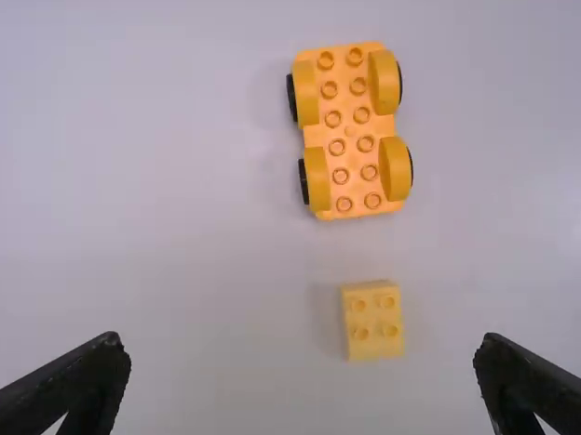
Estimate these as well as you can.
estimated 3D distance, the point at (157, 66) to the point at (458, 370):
263 mm
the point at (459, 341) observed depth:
223 mm
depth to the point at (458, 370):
223 mm
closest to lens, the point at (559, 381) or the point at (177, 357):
The point at (559, 381)
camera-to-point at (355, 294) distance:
203 mm
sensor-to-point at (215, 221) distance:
222 mm
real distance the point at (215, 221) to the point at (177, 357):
88 mm
